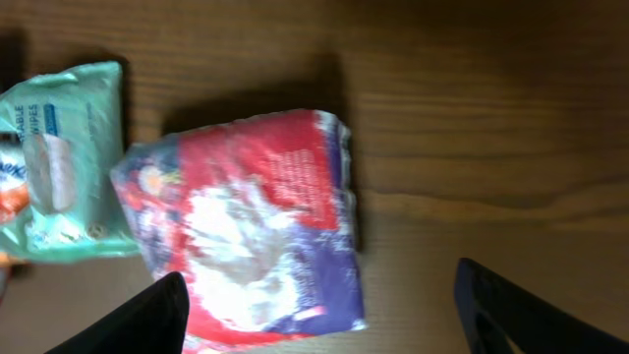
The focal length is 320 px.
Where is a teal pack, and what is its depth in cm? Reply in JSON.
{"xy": [60, 108], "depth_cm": 17.3}
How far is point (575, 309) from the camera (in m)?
0.244
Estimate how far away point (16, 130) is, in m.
0.168
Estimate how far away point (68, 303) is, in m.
0.240
